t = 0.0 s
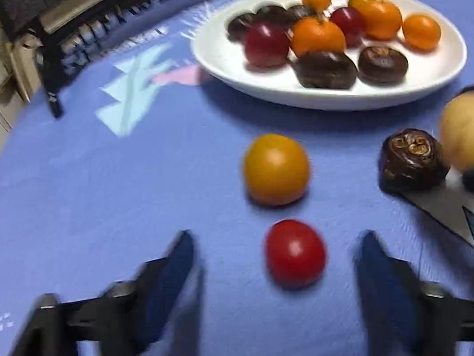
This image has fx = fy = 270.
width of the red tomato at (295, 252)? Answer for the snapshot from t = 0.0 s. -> 2.7 cm
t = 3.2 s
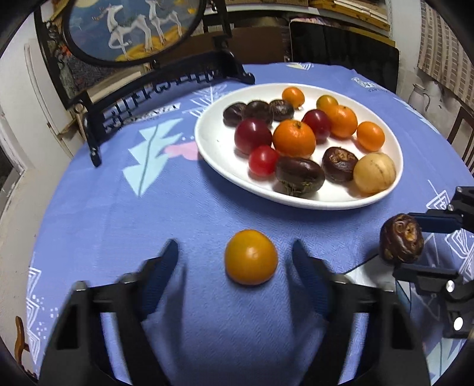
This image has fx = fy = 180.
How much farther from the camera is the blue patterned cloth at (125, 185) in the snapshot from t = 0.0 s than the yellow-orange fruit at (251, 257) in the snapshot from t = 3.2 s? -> 6.9 cm
